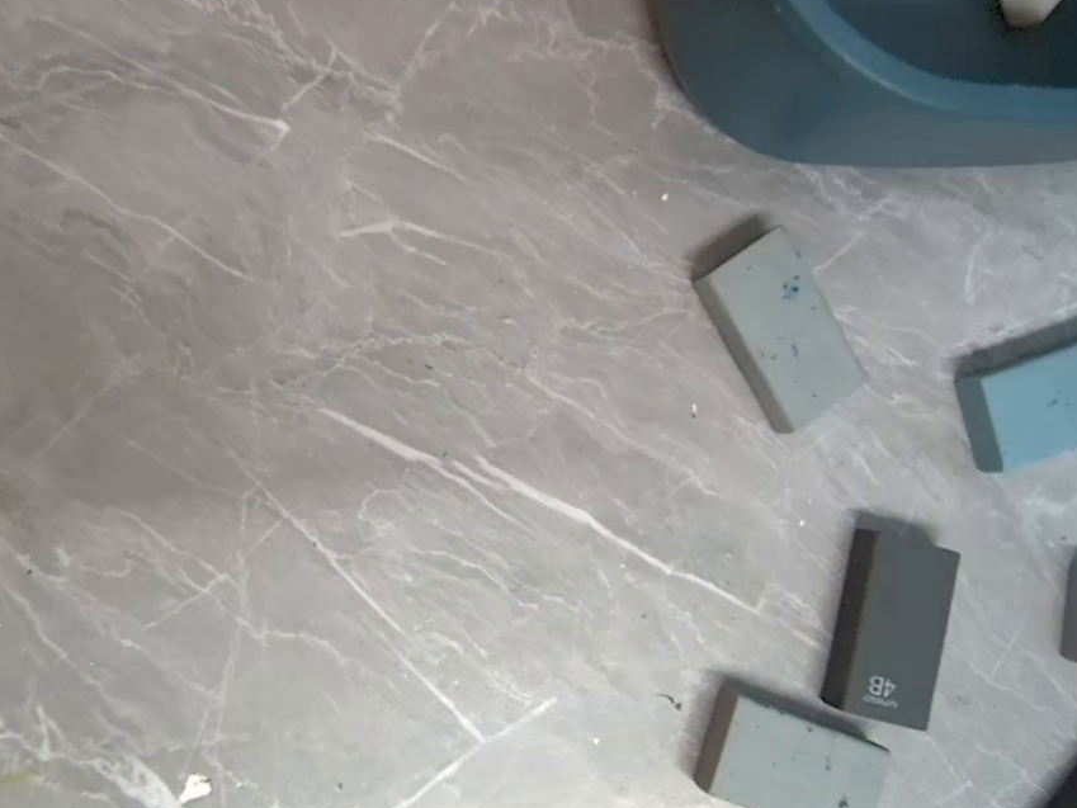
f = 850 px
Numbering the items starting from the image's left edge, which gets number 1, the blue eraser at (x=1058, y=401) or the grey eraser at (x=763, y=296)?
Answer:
The grey eraser
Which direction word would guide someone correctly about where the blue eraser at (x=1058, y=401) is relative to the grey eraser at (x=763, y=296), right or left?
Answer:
Right
